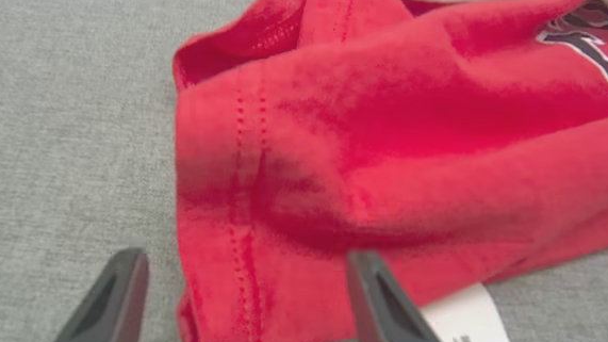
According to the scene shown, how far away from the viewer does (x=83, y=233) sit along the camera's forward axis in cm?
14.1

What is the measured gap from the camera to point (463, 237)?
13.5cm

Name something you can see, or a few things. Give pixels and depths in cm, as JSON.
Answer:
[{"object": "crumpled red-and-white jersey garment", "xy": [393, 150], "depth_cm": 14.2}]

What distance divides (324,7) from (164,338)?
124 millimetres

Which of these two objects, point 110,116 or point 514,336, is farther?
point 110,116

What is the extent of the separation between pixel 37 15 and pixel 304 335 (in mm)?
191

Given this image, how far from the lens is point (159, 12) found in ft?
0.786

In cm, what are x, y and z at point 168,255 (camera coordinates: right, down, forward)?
(-3.7, 2.3, 14.0)

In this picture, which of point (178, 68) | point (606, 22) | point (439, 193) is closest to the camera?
point (439, 193)

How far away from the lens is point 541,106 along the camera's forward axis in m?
0.166

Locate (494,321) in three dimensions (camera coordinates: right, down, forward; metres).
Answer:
(0.049, 0.039, 0.136)

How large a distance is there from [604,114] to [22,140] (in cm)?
19.2

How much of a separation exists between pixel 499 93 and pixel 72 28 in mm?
171

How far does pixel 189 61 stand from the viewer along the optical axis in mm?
180

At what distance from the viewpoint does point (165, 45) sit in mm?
218

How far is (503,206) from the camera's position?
133 millimetres

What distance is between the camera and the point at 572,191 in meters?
0.139

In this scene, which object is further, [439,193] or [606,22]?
[606,22]
